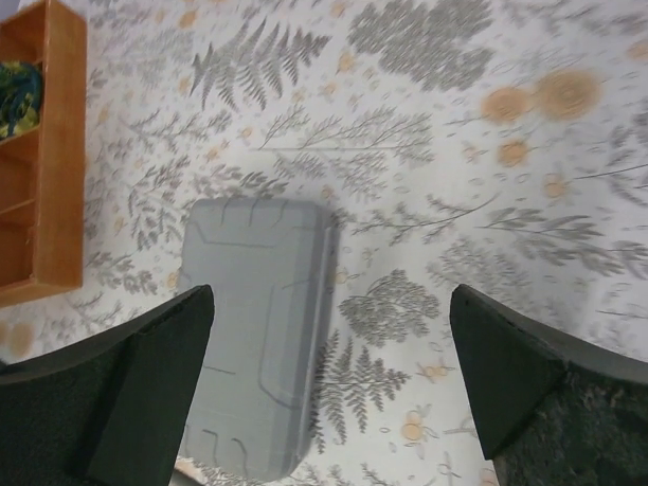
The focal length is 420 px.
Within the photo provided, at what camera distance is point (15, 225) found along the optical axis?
18.39 inches

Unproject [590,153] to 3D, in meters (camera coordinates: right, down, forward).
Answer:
(0.181, -0.061, 0.275)

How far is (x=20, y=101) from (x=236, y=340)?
0.386 metres

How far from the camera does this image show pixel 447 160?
312mm

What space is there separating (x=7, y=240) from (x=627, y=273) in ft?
1.895

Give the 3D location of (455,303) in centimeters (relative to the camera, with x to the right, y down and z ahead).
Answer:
(4.5, 2.1, 14.2)

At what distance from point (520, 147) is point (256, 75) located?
0.823 feet

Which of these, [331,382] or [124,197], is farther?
[124,197]

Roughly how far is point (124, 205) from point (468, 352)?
1.337 feet

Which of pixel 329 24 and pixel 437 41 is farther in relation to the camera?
pixel 329 24

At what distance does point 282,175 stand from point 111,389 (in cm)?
29.8

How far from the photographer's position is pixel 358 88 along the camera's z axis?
355 millimetres

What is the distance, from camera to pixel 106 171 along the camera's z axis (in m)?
0.459

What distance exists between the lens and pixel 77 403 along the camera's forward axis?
2.85 inches

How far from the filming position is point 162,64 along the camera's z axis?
0.457m

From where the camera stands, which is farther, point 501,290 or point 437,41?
point 437,41

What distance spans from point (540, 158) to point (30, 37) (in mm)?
607

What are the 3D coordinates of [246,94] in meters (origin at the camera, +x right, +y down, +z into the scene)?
(-0.075, -0.144, 0.402)

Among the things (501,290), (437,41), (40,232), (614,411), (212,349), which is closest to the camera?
(614,411)

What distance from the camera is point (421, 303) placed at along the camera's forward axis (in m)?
0.300

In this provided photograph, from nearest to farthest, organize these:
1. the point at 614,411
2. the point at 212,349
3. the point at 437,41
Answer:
the point at 614,411
the point at 212,349
the point at 437,41

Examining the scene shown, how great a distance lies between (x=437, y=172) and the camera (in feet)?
1.030

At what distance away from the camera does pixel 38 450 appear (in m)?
0.064
